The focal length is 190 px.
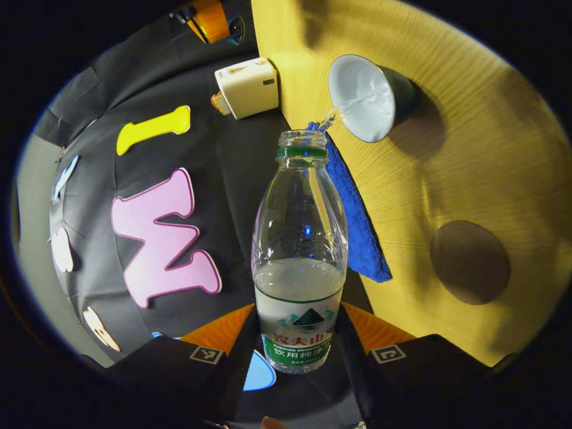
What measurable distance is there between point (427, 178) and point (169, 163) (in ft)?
1.946

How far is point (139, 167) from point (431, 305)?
786 mm

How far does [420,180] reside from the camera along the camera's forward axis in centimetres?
15.0

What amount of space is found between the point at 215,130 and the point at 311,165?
548 millimetres

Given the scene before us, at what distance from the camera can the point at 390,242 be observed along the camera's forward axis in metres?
0.252

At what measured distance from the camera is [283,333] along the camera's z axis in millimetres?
100

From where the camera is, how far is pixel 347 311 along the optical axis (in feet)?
0.375

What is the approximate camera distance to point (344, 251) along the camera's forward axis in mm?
104

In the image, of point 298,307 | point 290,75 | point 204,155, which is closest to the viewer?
point 298,307

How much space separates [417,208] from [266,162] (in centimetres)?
41.5

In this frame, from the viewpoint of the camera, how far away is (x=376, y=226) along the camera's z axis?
277 mm

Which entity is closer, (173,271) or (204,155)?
(173,271)

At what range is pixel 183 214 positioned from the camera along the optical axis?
44.0cm

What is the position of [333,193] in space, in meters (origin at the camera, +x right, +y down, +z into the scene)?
(0.025, -0.013, 0.102)

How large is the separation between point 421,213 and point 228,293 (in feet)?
1.393

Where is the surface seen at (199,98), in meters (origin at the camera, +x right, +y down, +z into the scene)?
(-0.331, -0.495, 0.541)

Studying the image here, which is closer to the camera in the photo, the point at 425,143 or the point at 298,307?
the point at 298,307

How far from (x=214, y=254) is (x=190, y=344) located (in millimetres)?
381

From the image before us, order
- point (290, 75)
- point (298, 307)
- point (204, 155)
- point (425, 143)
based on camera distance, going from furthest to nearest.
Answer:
point (204, 155) > point (290, 75) > point (425, 143) > point (298, 307)

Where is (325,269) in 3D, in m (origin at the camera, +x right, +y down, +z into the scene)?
(0.020, 0.033, 0.096)

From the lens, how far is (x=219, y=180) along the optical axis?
47.7cm

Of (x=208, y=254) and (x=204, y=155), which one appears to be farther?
(x=204, y=155)

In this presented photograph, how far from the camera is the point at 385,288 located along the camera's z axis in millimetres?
319
